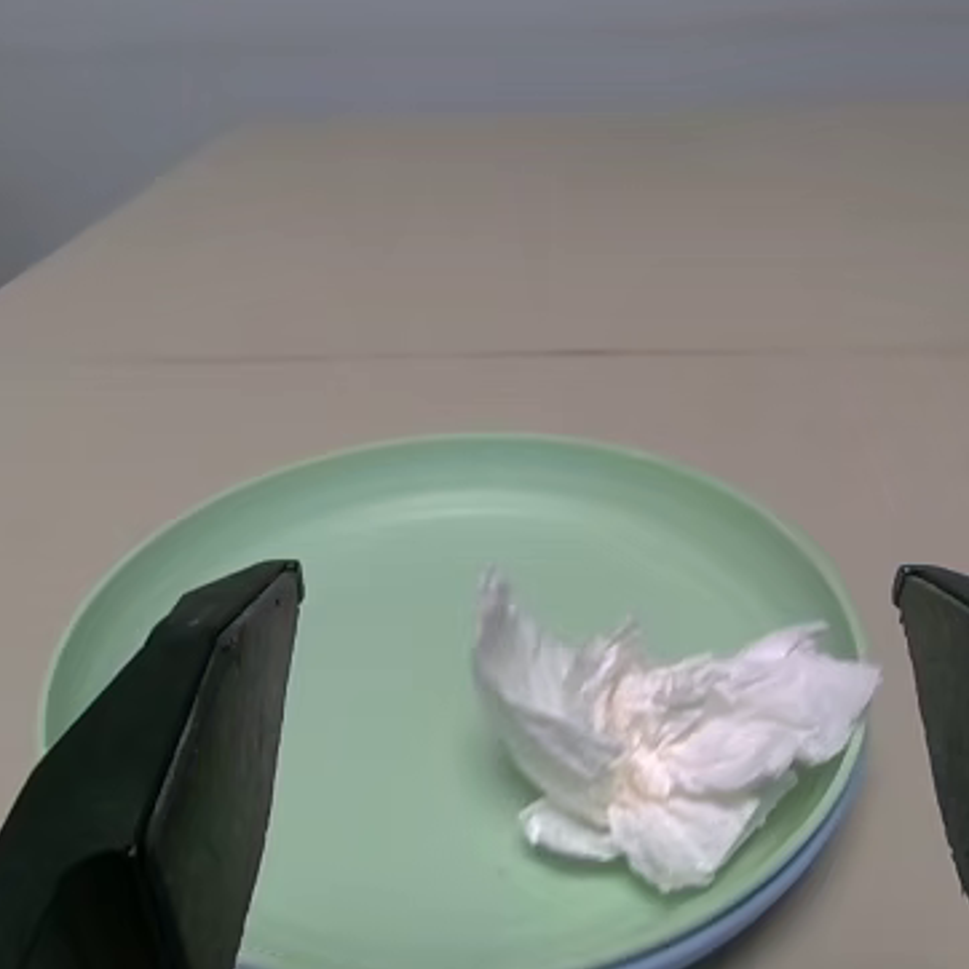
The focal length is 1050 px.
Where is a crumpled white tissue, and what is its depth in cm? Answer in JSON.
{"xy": [670, 729], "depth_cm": 20.7}
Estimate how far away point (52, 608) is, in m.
0.318
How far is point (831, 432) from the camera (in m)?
0.391
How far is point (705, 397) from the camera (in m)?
0.422
